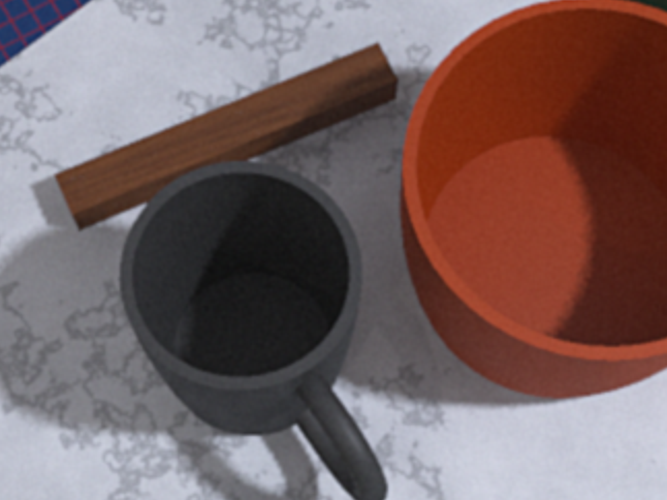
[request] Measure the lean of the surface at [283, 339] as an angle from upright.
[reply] 90 degrees
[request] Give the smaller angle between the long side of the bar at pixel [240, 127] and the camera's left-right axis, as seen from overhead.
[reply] 25 degrees
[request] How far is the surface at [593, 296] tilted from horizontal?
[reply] 0 degrees
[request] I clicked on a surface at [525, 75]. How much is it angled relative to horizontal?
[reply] 85 degrees
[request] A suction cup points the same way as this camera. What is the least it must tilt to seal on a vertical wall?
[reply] 69 degrees
